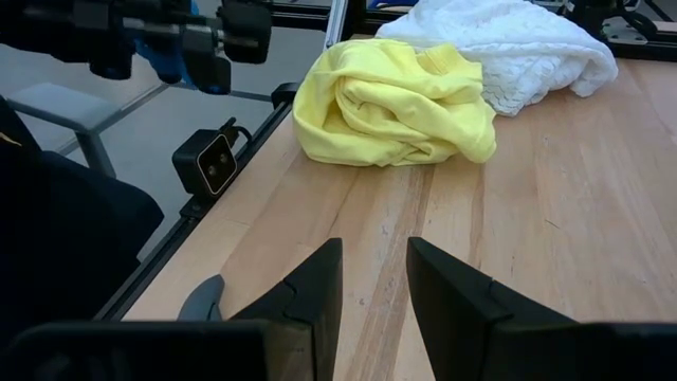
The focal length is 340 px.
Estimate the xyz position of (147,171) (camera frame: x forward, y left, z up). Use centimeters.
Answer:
(162.1, 91.7, 9.6)

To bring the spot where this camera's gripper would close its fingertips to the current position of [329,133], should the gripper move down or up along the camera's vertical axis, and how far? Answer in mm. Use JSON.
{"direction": "up", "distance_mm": 73}

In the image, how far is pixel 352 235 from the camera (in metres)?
0.283

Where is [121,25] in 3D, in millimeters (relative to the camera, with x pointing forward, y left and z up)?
(270, 175, 133)

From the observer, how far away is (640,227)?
0.919 feet

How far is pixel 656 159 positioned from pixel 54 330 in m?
0.465

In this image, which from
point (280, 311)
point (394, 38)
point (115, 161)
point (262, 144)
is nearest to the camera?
point (280, 311)

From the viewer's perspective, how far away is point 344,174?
0.337m

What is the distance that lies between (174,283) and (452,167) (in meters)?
0.268

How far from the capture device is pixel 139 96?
2157 mm

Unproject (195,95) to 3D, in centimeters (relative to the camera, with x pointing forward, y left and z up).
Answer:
(215.2, 91.5, 60.9)

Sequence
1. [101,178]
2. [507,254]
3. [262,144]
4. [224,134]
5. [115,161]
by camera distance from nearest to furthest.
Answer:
1. [507,254]
2. [224,134]
3. [262,144]
4. [101,178]
5. [115,161]

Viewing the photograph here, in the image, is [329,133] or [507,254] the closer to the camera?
[507,254]

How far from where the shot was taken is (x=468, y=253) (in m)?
0.267

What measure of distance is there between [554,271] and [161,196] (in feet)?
5.135

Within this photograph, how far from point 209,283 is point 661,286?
1.055ft

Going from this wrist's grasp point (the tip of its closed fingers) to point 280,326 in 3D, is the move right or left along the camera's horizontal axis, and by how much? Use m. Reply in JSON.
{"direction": "left", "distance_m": 0.017}

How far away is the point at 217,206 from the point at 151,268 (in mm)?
73

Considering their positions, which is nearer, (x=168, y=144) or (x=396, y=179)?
(x=396, y=179)

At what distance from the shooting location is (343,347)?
21.7cm

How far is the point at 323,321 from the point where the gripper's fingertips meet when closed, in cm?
4.6

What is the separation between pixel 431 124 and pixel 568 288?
16.6 centimetres

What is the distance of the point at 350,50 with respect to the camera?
13.23 inches

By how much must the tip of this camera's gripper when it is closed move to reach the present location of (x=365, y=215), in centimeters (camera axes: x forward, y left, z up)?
(18.9, -1.2, -0.2)

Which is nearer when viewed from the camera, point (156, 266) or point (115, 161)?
point (156, 266)

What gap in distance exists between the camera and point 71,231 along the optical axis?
618 mm

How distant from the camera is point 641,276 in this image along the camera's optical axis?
0.247 metres
